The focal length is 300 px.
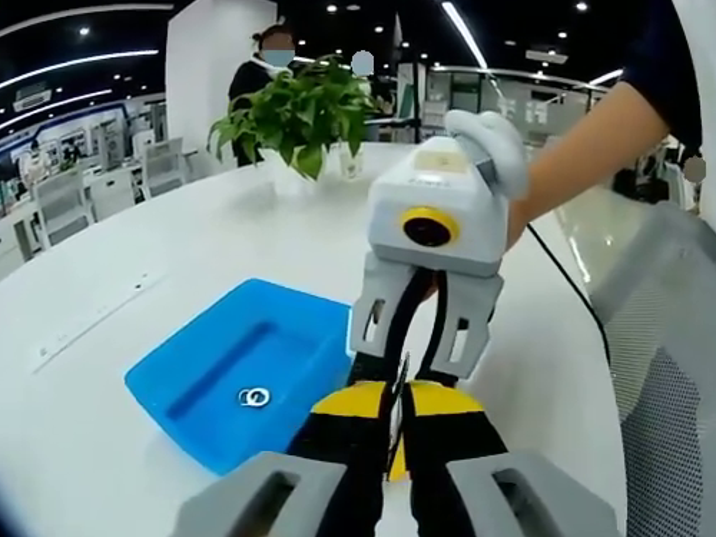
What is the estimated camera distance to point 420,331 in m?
0.291

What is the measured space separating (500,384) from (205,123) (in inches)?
127.93

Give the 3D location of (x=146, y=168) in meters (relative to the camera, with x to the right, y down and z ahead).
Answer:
(-1.891, -0.818, 2.072)

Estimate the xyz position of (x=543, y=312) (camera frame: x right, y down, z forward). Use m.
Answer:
(0.208, 0.054, 0.294)

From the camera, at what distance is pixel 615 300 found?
0.882ft

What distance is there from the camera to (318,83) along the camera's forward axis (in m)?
0.596

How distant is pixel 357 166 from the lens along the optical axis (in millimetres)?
806

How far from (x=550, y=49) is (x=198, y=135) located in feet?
18.438

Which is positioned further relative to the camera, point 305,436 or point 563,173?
point 563,173

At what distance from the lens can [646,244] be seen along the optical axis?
0.762 feet

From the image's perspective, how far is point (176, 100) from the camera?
2.636m

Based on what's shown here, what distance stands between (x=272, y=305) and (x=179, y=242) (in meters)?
0.356

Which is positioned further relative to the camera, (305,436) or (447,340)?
(447,340)

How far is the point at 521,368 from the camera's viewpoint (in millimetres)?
231

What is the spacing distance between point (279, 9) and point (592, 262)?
181.14 inches

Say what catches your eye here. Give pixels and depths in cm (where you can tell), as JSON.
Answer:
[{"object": "person", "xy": [274, 59]}, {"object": "potted plant", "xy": [302, 116], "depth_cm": 52.3}]

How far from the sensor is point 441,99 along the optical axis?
4.702 metres

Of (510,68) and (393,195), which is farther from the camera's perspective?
(510,68)
